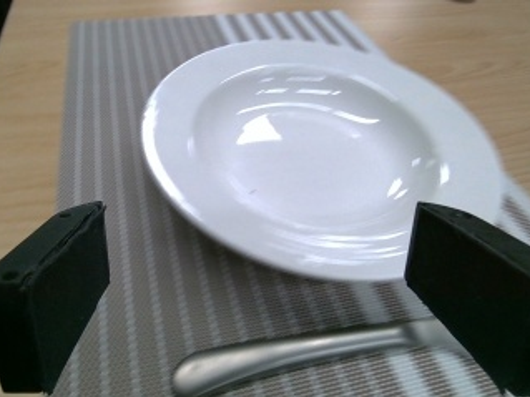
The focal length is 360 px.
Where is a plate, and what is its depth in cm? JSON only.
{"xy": [323, 156], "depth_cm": 24.5}
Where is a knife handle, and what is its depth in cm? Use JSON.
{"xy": [306, 356], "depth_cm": 16.0}
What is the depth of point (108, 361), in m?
0.16
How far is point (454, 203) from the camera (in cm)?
19.1
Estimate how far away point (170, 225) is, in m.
0.21
